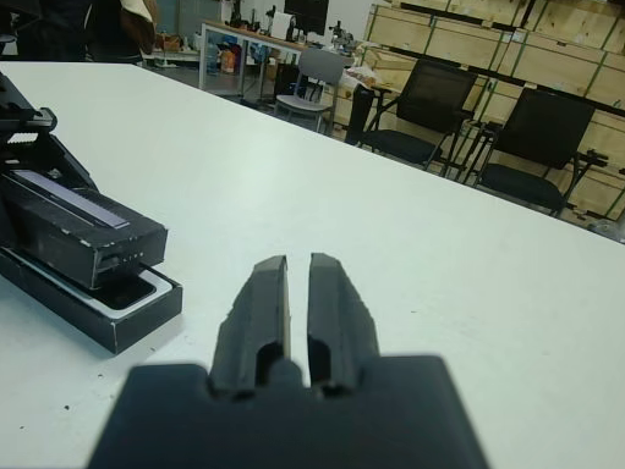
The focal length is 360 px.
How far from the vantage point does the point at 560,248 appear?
0.467m

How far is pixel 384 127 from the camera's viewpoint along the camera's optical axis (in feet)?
8.697

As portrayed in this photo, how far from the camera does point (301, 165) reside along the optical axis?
52.4 centimetres

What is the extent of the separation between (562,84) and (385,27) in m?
1.229

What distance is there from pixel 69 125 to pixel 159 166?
6.05 inches

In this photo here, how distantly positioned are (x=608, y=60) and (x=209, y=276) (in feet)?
8.921

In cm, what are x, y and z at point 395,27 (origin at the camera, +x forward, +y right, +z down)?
(276.8, 58.0, -144.7)

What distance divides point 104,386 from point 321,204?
299 mm

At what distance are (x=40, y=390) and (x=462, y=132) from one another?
264.2 cm

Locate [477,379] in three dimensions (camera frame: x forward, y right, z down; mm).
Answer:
(230, 107, 94)

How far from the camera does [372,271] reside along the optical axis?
12.46 inches

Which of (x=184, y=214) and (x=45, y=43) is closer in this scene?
(x=184, y=214)

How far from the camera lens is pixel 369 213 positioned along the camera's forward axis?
430 millimetres

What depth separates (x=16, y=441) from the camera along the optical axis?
13.2 centimetres

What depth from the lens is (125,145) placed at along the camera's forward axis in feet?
1.443

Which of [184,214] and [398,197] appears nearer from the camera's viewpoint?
[184,214]

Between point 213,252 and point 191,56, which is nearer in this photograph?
point 213,252

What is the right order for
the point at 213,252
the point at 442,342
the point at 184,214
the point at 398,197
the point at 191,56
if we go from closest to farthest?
the point at 442,342, the point at 213,252, the point at 184,214, the point at 398,197, the point at 191,56

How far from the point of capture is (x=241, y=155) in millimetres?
500

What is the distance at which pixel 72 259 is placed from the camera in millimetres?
180

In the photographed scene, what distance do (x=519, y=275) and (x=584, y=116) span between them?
7.234 feet

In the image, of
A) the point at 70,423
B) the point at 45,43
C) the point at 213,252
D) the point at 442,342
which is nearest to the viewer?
the point at 70,423

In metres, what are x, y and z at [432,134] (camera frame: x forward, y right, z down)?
(2.479, 0.772, -0.636)
